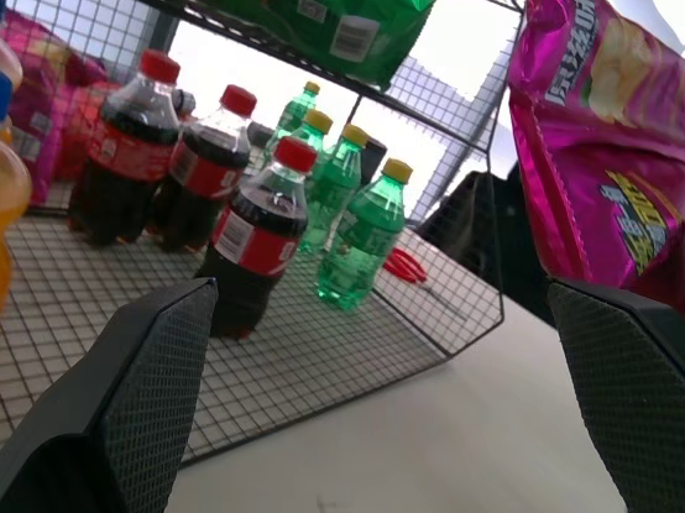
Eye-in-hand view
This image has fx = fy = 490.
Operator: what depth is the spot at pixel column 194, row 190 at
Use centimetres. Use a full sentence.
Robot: Relative to the camera, the spot at pixel column 194, row 190 sits at a depth of 40.1 cm.
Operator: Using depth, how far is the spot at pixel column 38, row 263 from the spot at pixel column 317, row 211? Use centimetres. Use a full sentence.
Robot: The spot at pixel column 317, row 211 lies at a distance from the spot at pixel column 38, row 263 of about 28.9 cm.
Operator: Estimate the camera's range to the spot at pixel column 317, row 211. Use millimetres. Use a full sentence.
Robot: From the lens, the spot at pixel column 317, row 211 is about 551 mm away.
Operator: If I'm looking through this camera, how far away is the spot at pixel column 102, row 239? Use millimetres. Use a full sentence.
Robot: Measured from the camera, the spot at pixel column 102, row 239 is 376 mm away.
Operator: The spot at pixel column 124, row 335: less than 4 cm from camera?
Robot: No
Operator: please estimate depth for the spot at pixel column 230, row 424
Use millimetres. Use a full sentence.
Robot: The camera is separated from the spot at pixel column 230, row 424 by 294 mm.
